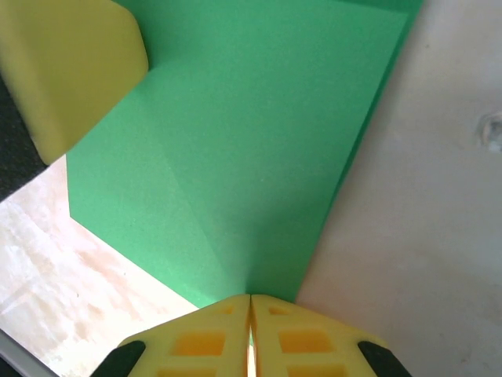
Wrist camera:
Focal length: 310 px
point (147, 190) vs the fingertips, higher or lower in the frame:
higher
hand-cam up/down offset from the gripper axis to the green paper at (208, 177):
up: 4 centimetres
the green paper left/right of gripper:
left
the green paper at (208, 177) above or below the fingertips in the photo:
above
